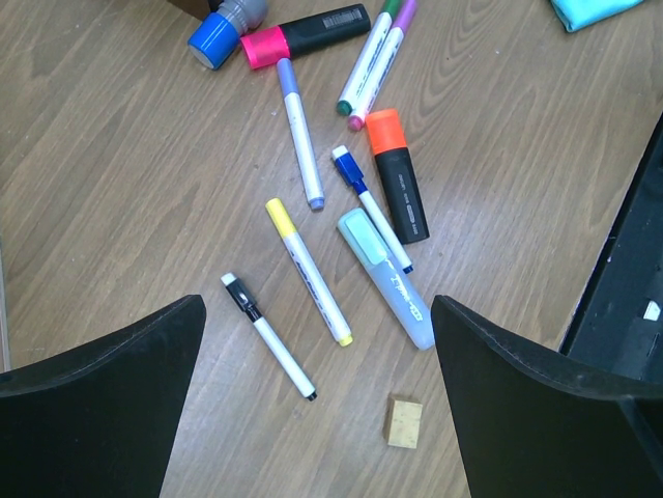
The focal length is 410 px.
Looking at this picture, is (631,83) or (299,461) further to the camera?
(631,83)

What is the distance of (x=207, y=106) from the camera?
0.32 metres

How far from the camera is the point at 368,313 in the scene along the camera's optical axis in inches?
12.34

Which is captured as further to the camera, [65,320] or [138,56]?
[138,56]

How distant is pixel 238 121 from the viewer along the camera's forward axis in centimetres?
32.2

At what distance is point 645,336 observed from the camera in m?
0.33

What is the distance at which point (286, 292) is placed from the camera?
31.0cm

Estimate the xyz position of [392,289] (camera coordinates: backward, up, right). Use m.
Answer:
(-0.303, -0.027, 0.043)

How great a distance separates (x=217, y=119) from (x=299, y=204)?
0.310 feet

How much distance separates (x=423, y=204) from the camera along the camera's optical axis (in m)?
0.33

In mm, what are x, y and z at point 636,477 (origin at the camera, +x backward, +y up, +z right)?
(-54, -30, 41)

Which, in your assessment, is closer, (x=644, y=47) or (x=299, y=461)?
(x=299, y=461)

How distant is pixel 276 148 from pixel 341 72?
3.37 inches

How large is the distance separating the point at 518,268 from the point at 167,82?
12.57 inches

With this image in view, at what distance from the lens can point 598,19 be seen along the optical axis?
352 mm

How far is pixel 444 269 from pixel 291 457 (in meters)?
0.18

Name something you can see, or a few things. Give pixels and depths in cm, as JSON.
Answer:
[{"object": "scattered pens", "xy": [309, 273], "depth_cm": 30.4}]

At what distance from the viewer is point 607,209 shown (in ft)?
1.12
